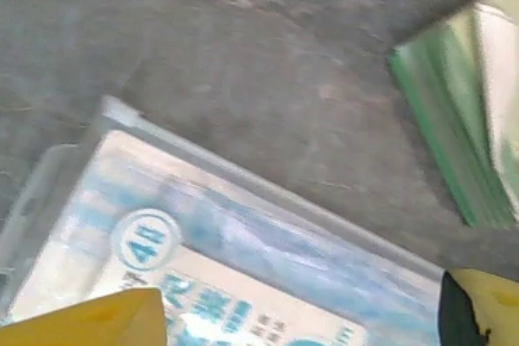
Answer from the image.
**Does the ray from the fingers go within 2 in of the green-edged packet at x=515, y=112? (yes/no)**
no

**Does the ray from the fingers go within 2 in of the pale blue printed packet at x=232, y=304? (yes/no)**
no

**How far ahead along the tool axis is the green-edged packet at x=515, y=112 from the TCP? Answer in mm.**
137 mm

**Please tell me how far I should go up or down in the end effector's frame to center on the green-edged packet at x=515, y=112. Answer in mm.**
35 mm down

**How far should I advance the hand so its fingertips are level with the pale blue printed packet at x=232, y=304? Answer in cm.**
8.6 cm

